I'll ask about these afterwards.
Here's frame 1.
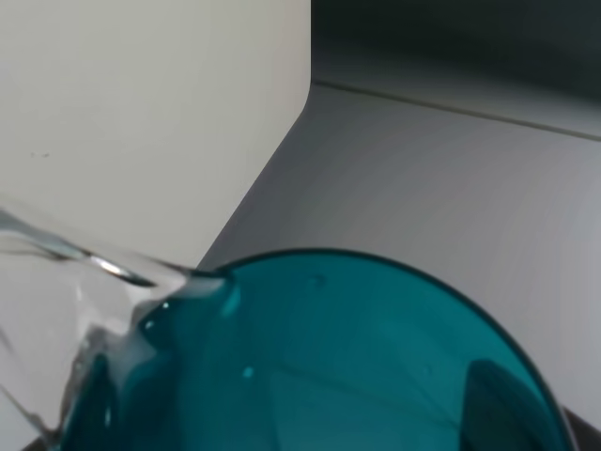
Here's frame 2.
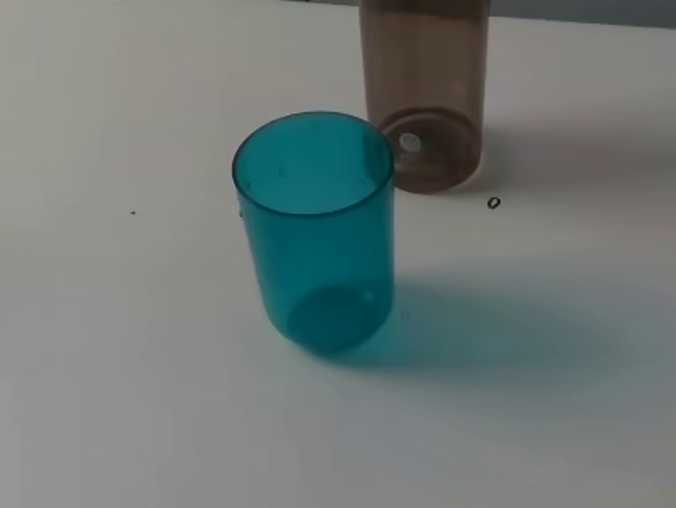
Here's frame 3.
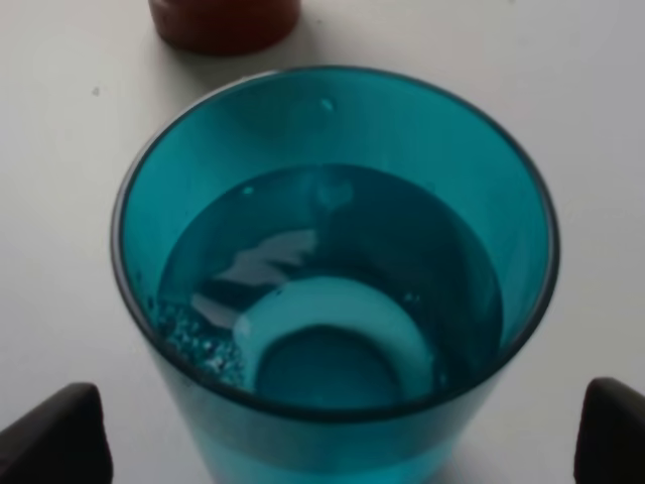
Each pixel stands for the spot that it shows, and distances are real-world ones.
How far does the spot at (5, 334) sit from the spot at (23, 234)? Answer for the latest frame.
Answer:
3.9 centimeters.
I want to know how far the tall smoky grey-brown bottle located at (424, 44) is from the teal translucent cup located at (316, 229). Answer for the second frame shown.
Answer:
11.9 centimeters.
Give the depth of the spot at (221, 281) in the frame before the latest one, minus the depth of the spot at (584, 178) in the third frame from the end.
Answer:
-9.3 centimeters.
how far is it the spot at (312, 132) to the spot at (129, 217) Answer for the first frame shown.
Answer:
36.5 centimeters.
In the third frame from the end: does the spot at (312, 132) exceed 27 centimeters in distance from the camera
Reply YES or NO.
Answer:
YES.
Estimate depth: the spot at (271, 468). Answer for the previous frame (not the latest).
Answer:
42.8 centimeters.
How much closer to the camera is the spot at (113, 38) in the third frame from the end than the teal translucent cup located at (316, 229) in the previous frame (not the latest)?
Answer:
13.1 centimeters.
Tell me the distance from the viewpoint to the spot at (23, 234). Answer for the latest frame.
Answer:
21.3 centimeters.
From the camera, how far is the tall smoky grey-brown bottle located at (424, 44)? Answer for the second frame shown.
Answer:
46.9 centimeters.
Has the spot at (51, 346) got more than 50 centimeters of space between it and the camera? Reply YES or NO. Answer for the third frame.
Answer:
NO.
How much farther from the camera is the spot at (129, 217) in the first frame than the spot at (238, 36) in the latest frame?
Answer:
5.5 centimeters.
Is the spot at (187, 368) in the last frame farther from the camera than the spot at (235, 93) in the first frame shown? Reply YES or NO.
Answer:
NO.
